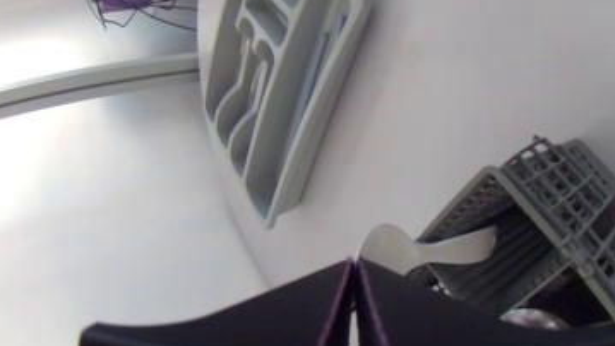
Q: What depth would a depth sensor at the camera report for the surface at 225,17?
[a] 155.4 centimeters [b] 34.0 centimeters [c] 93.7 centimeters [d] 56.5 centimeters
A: d
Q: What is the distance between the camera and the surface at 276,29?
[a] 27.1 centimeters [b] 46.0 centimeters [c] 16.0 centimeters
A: b
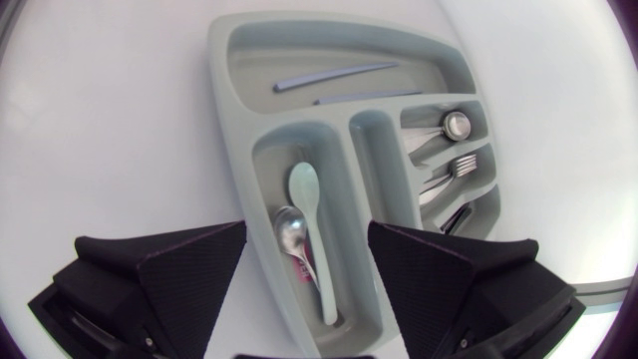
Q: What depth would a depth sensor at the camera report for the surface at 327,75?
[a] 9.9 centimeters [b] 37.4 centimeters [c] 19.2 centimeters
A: c
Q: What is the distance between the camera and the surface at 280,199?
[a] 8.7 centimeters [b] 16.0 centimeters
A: b
